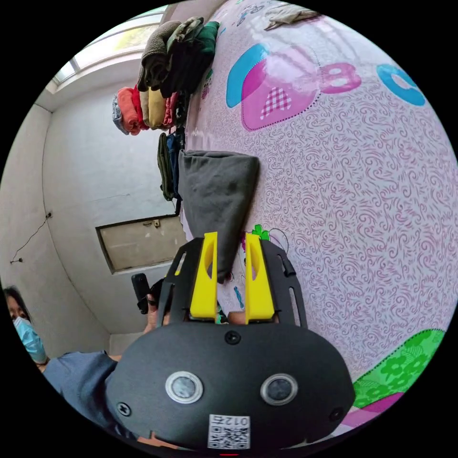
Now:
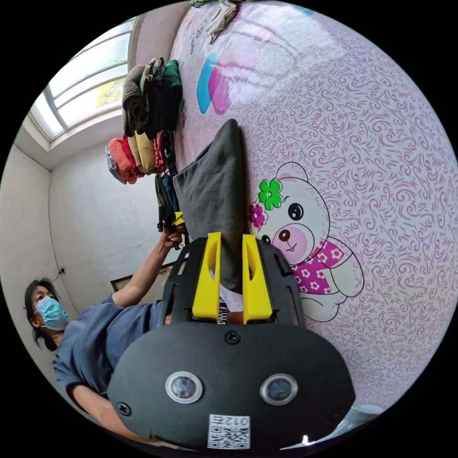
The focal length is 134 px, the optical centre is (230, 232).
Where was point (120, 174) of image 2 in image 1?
[123, 125]
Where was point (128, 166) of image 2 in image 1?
[134, 118]
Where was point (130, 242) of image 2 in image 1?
[121, 190]
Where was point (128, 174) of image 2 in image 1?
[132, 126]
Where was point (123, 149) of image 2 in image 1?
[133, 99]
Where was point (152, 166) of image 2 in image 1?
[159, 122]
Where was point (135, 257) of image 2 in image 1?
[122, 207]
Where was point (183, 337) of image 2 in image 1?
on the gripper
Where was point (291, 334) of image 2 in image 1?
on the gripper
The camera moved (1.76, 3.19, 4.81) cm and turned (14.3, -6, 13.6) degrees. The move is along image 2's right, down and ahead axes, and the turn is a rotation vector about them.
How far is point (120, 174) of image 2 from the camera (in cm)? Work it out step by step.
Match in image 1: (123, 125)
Lens distortion: too large to triangulate
Depth ≈ 71.5 cm
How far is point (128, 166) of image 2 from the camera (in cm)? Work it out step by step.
Match in image 1: (134, 118)
Lens distortion: too large to triangulate
Depth ≈ 67.8 cm
